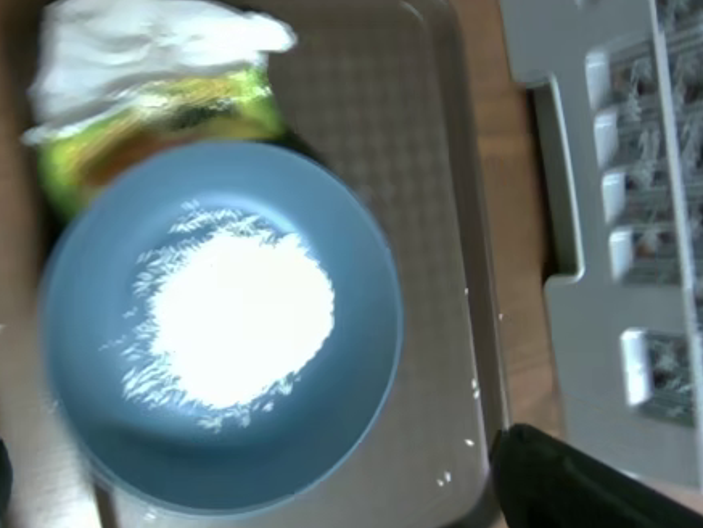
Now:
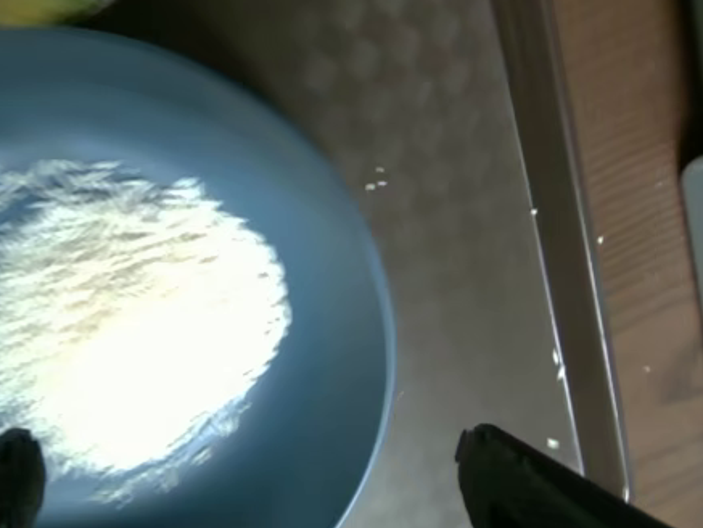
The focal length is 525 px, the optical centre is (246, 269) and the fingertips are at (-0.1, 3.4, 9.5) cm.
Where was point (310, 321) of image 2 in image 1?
[345, 329]
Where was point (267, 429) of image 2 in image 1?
[307, 398]
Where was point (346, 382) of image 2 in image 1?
[362, 373]
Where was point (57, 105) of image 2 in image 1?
[240, 182]
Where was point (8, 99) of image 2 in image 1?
[222, 174]
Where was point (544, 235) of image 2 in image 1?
[471, 306]
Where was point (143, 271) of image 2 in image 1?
[257, 280]
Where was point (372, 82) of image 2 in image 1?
[390, 204]
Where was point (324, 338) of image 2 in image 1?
[353, 340]
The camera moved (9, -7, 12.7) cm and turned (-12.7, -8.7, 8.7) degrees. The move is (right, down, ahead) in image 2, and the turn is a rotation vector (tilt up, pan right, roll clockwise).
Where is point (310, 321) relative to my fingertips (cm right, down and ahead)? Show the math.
Same point in image 1: (345, 329)
Lens distortion: small
With the camera's turn undone = (345, 329) rotated by (12.7, 8.7, -8.7) degrees = (430, 190)
Parallax in y = 190 - 321 = -131 px
Pixels from centre = 190 - 269 = -79 px
Depth = (focal length * move down - pixels from centre * move ahead) / parallax = (525 * (-7) - (-79) * 12.7) / (-131) = (-3675 - (-1003.3)) / (-131) = -2671.7 / (-131) = 20.4 cm
Right of the camera = (x - centre x) * depth / focal length = (310 - 246) * 20.4 / 525 = 2.5 cm
Down from the camera = (y - centre y) * depth / focal length = (321 - 269) * 20.4 / 525 = 2.0 cm
Offset = (right, down, depth) - fingertips = (2.5, 2.0, 20.4) - (-0.1, 3.4, 9.5) = (2.6, -1.4, 10.9) cm
Would closing now pinch that exact spot? no
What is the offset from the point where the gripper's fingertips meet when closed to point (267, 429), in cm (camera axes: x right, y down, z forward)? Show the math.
Same point in image 1: (307, 398)
Lens distortion: small
With the camera's turn undone = (307, 398) rotated by (12.7, 8.7, -8.7) degrees = (397, 265)
Parallax in y = 265 - 429 = -164 px
Pixels from centre = 265 - 269 = -4 px
Depth = (focal length * move down - pixels from centre * move ahead) / parallax = (525 * (-7) - (-4) * 12.7) / (-164) = (-3675 - (-50.8)) / (-164) = -3624.2 / (-164) = 22.1 cm
Right of the camera = (x - centre x) * depth / focal length = (267 - 246) * 22.1 / 525 = 0.9 cm
Down from the camera = (y - centre y) * depth / focal length = (429 - 269) * 22.1 / 525 = 6.7 cm
Offset = (right, down, depth) - fingertips = (0.9, 6.7, 22.1) - (-0.1, 3.4, 9.5) = (1.0, 3.3, 12.6) cm
Would closing now pinch that exact spot? no
